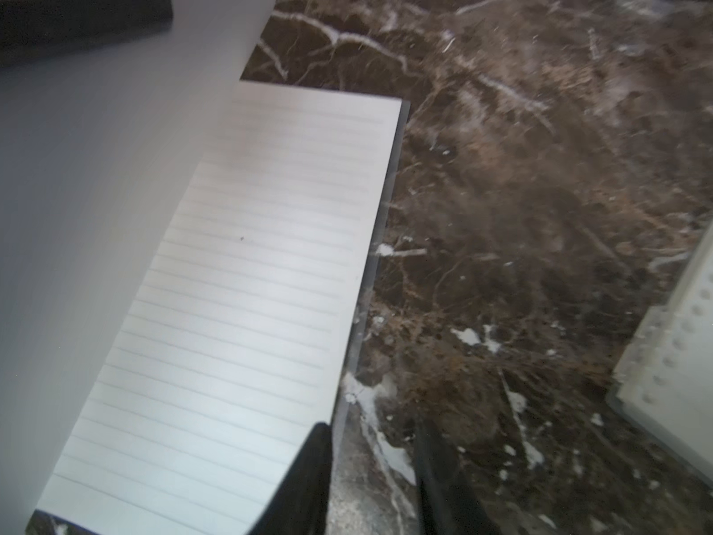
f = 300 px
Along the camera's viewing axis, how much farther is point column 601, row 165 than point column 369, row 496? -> 26 millimeters
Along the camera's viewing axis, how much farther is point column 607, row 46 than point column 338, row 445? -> 38 millimeters
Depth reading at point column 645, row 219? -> 158 millimeters
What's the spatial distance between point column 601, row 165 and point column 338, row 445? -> 209 millimeters
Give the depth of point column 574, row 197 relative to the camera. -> 166 millimeters
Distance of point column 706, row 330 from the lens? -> 140 millimeters
